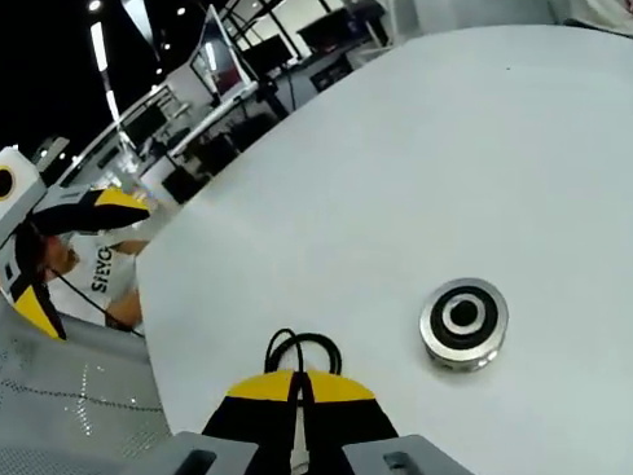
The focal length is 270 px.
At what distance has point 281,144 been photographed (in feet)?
1.534

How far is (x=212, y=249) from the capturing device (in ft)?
1.007

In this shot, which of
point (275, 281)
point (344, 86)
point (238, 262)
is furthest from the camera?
point (344, 86)

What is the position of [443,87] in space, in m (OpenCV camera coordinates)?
(0.193, -0.222, 0.334)

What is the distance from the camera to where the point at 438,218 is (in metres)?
0.177

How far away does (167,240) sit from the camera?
42.4 cm

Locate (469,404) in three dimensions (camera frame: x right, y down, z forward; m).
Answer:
(0.069, 0.074, 0.091)

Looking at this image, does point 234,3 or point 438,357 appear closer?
point 438,357

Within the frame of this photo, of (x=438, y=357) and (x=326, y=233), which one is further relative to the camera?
(x=326, y=233)

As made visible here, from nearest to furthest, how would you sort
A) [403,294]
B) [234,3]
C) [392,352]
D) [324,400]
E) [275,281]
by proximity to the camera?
[324,400] < [392,352] < [403,294] < [275,281] < [234,3]

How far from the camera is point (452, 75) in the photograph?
0.354 m

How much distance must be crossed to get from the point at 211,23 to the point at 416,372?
759mm

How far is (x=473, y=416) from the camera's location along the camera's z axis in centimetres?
8.6

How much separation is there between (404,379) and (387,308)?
0.044 m

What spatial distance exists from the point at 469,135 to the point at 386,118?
139 mm

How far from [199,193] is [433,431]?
0.543 m

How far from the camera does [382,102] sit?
38.9cm

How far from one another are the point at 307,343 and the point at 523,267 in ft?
0.442

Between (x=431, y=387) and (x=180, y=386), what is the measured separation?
181mm

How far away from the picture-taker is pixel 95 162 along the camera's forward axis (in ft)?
11.129

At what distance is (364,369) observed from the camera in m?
0.129

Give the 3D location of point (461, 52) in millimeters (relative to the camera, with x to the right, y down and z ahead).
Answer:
(326, -402, 438)

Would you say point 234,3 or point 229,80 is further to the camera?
point 234,3
